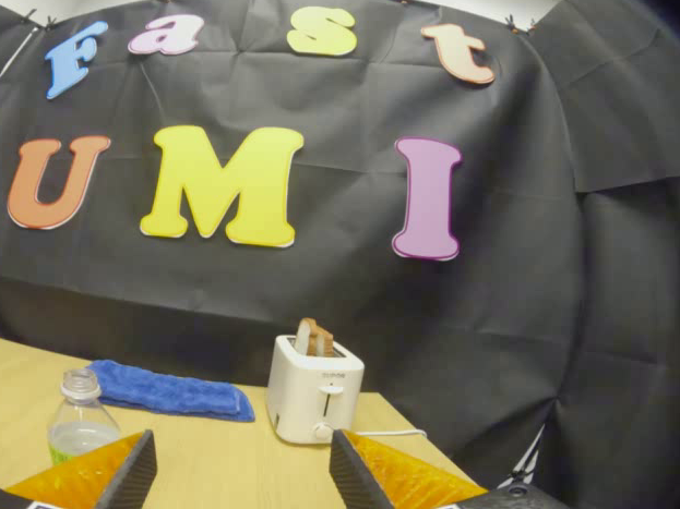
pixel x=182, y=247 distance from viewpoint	723 mm
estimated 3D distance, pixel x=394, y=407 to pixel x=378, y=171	603 mm
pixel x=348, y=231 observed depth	743 mm
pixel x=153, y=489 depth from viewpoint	275 mm
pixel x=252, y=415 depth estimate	550 mm
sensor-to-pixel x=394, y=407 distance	739 mm
